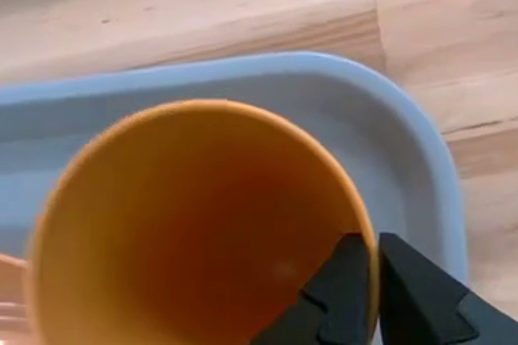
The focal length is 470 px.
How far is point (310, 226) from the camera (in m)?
0.151
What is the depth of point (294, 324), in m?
0.064
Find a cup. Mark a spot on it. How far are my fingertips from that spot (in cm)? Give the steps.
Where the fingertips would meet: pixel (373, 251), depth ≈ 10.9 cm
Cup: pixel (206, 203), depth ≈ 14.4 cm
Ahead = object depth − fingertip depth = 14.4 − 10.9 = 3.5 cm
Right of the fingertips ≈ -4.8 cm
Down from the fingertips ≈ -0.9 cm
Distance = √(ahead² + right² + down²) = √(3.5² + (-4.8)² + (-0.9)²) = 6.0 cm
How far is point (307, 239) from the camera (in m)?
0.153
